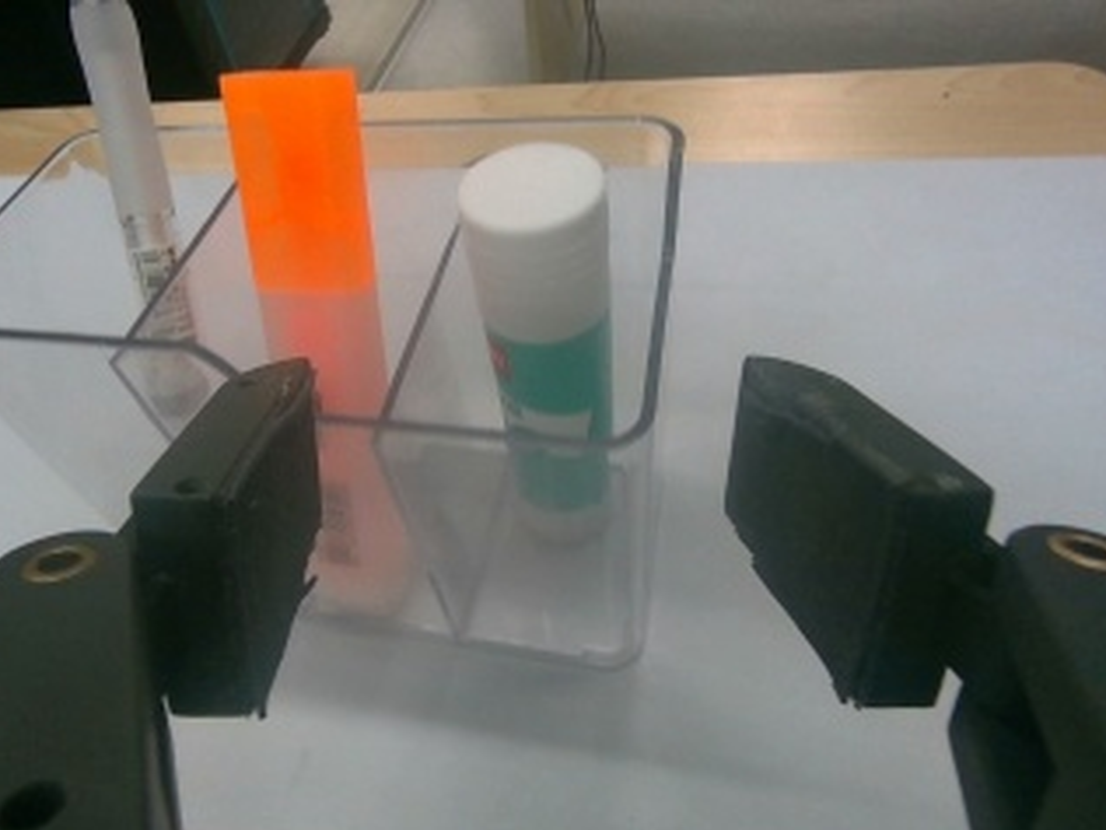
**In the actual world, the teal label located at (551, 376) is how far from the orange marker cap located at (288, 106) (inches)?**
Roughly 2.7 in

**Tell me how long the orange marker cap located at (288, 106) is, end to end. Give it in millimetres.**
Roughly 38 mm

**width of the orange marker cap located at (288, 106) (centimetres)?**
Roughly 2.3 cm

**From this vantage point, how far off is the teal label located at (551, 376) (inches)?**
Roughly 5.8 in

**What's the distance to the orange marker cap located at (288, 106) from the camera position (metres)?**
Roughly 0.132 m

